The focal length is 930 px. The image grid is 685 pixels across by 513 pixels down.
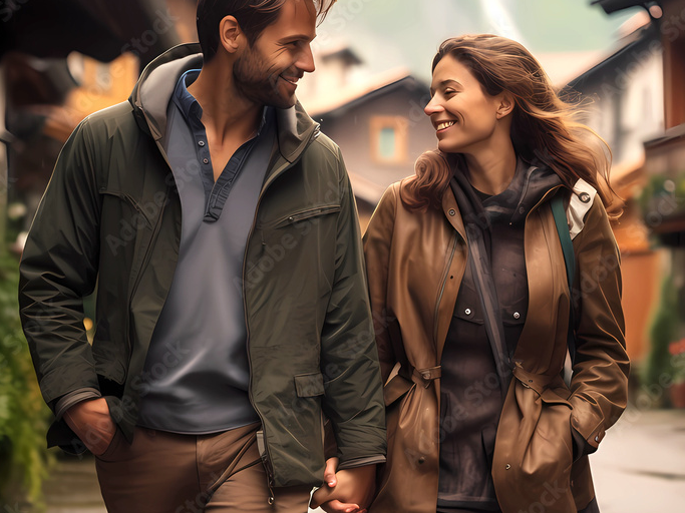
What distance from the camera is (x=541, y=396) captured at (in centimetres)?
262

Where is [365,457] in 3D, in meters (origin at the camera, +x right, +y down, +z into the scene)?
(0.06, 0.54, 2.50)

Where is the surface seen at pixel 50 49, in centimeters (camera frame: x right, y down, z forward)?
(-253, -180, 819)

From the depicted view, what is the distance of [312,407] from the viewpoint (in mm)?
2455

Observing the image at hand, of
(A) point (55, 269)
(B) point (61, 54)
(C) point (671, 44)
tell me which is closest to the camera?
(A) point (55, 269)

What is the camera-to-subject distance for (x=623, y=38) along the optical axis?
34.3 ft

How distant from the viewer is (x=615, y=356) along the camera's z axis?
2.79 m

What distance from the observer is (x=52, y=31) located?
7984 millimetres

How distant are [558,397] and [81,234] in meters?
1.38

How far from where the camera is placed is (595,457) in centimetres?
981

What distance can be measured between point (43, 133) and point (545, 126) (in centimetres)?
694

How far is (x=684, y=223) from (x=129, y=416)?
8.12 meters

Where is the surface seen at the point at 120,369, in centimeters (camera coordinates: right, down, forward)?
(-54, 28, 232)

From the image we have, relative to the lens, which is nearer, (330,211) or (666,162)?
(330,211)

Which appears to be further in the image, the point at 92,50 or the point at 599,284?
the point at 92,50

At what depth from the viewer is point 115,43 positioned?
8088 mm

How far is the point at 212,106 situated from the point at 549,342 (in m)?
1.15

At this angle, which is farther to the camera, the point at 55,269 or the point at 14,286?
the point at 14,286

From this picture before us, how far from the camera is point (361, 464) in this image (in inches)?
98.5

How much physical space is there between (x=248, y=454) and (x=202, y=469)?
118 mm

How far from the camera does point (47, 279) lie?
2.34 m

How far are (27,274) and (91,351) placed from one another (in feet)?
0.81

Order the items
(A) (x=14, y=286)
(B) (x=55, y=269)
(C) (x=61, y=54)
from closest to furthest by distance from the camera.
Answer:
(B) (x=55, y=269)
(A) (x=14, y=286)
(C) (x=61, y=54)
